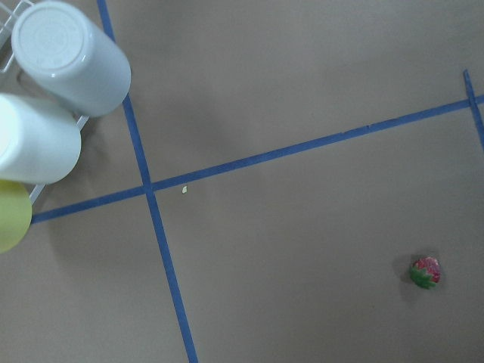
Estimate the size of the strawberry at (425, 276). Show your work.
True size ≈ 3.4 cm
Endpoints: (425, 257), (425, 288)
Size in the image = 288 - 257 = 31 px
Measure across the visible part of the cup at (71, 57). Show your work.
True size ≈ 6.0 cm
Endpoints: (43, 88), (98, 29)
Size in the image = √((98 - 43)² + (88 - 29)²) = 81 px
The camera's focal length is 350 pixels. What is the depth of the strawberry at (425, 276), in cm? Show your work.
Distance = focal length · true size / size in the image = 350 · 3.4 / 31 = 38.4 cm
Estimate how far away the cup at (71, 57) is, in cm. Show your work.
Distance = focal length · true size / size in the image = 350 · 6.0 / 81 = 25.9 cm
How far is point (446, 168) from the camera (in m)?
0.421
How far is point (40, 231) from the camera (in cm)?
38.7
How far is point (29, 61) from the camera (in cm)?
24.5
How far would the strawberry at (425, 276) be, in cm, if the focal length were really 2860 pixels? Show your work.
Distance = focal length · true size / size in the image = 2860 · 3.4 / 31 = 313.7 cm
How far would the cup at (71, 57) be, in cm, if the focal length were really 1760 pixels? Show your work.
Distance = focal length · true size / size in the image = 1760 · 6.0 / 81 = 130.4 cm
